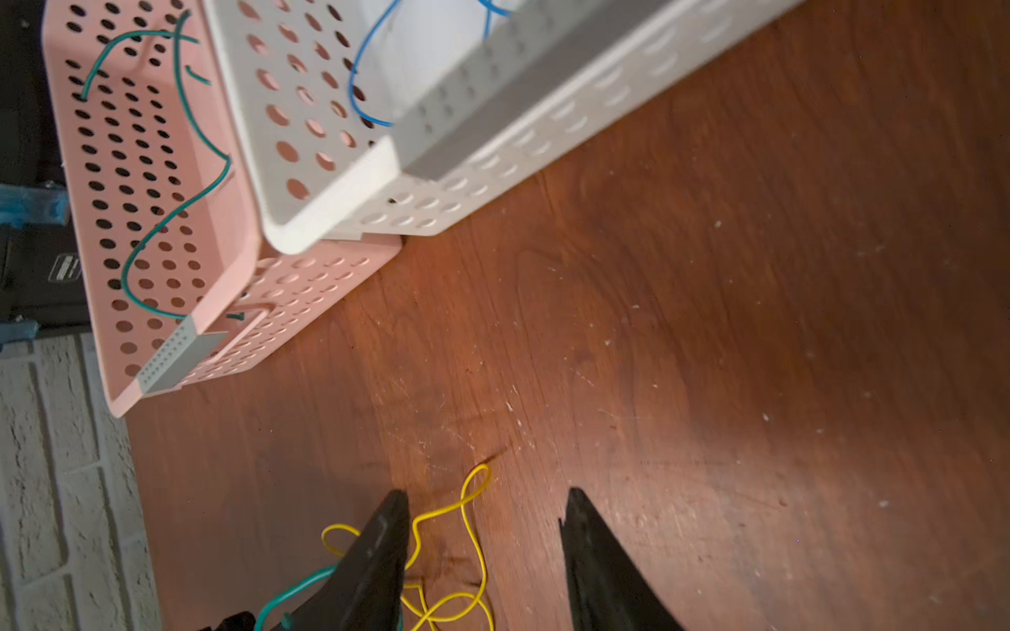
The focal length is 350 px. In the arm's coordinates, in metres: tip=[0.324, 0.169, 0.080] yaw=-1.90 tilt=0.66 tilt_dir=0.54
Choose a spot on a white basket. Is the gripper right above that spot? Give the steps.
White basket: pixel (492, 106)
Where the gripper would land: (569, 427)
Gap right in the image ≈ 0.006 m (measured parallel to the ground, though from here the point appears left of the landing spot)
Gap up in the image ≈ 0.093 m
Image right, in the arm's axes = (cos(yaw), sin(yaw)) = (cos(-1.90), sin(-1.90)) = (-0.323, -0.946)
Image up, in the arm's axes = (-sin(yaw), cos(yaw)) = (0.946, -0.323)
Move = gap right × image right + gap up × image up = 0.006 × (-0.323, -0.946) + 0.093 × (0.946, -0.323) = (0.086, -0.036) m
New position = tip + move = (0.324, 0.169) + (0.086, -0.036) = (0.410, 0.133) m
Length of the move = √(0.086² + (-0.036)²) = 0.093 m
Lined up (within 0.02 m)? 0.093 ≥ 0.02, so no
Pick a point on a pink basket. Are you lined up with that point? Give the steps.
Pink basket: pixel (138, 163)
Where the gripper would land: (569, 427)
Gap right in the image ≈ -0.335 m
Gap up in the image ≈ 0.146 m
Image right, in the arm's axes = (cos(yaw), sin(yaw)) = (cos(-1.90), sin(-1.90)) = (-0.323, -0.946)
Image up, in the arm's axes = (-sin(yaw), cos(yaw)) = (0.946, -0.323)
Move = gap right × image right + gap up × image up = -0.335 × (-0.323, -0.946) + 0.146 × (0.946, -0.323) = (0.246, 0.270) m
New position = tip + move = (0.324, 0.169) + (0.246, 0.270) = (0.570, 0.439) m
Length of the move = √(0.246² + 0.270²) = 0.365 m
Lined up (within 0.02 m)? 0.365 ≥ 0.02, so no
